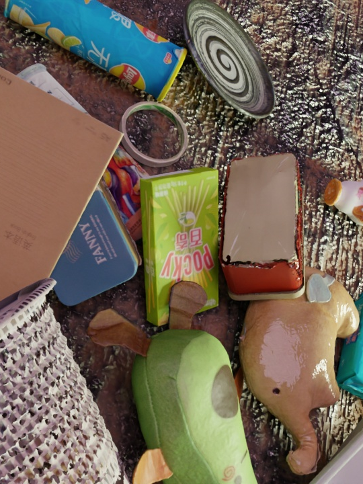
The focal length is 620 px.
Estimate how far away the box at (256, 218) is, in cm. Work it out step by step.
Edges: (259, 156), (262, 300)
True size across the line of sight ≈ 16.0 cm
Size in the image = sqrt((262 - 259)^2 + (300 - 156)^2) = 144 px
Distance = focal length * true size / size in the image = 620 * 16.0 / 144 = 68.9 cm
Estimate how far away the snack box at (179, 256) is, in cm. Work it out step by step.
Edges: (157, 174), (163, 325)
True size across the line of sight ≈ 15.9 cm
Size in the image = sqrt((163 - 157)^2 + (325 - 174)^2) = 151 px
Distance = focal length * true size / size in the image = 620 * 15.9 / 151 = 65.3 cm
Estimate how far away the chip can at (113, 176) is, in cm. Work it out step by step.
Edges: (22, 69), (141, 237)
True size across the line of sight ≈ 22.5 cm
Size in the image = sqrt((141 - 22)^2 + (237 - 69)^2) = 206 px
Distance = focal length * true size / size in the image = 620 * 22.5 / 206 = 67.7 cm
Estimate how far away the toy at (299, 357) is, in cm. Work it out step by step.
Edges: (339, 282), (289, 468)
True size across the line of sight ≈ 21.0 cm
Size in the image = sqrt((339 - 289)^2 + (468 - 282)^2) = 193 px
Distance = focal length * true size / size in the image = 620 * 21.0 / 193 = 67.5 cm
